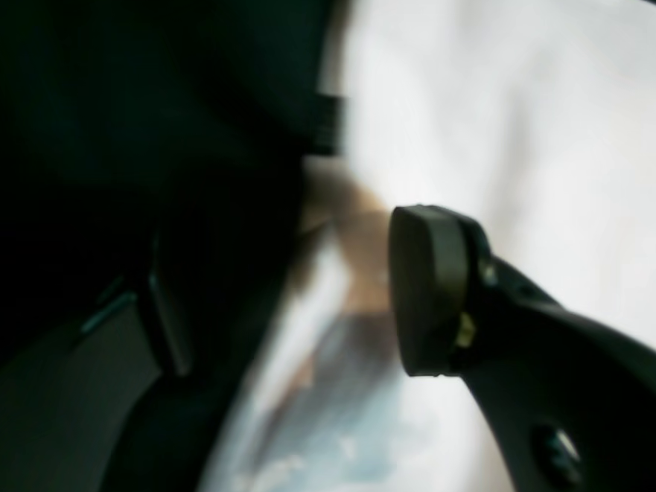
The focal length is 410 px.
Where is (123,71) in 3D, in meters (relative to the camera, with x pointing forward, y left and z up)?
(0.118, 0.061, 0.052)

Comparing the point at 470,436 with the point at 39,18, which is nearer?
the point at 39,18

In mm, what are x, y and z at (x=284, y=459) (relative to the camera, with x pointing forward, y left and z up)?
(137, 15, -73)

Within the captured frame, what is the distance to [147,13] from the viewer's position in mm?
117

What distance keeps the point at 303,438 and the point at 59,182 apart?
0.113 meters

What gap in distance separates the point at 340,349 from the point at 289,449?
0.127 ft

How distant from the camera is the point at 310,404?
136 millimetres

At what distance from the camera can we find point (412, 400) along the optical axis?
147mm

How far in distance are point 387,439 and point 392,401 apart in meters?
0.015

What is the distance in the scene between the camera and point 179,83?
123 mm

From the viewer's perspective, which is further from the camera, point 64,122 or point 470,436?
point 470,436

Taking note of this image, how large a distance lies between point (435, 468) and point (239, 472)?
7.4 centimetres

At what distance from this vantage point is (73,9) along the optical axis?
0.363 feet

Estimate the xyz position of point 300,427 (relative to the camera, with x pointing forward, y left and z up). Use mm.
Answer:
(136, 9, -62)

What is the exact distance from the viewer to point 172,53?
121 mm

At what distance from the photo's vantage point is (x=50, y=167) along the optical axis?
0.115 meters

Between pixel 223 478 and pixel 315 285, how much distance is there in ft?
0.235

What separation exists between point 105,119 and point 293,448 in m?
0.122

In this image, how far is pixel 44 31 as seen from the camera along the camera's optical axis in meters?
0.109

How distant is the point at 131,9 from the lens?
115 mm
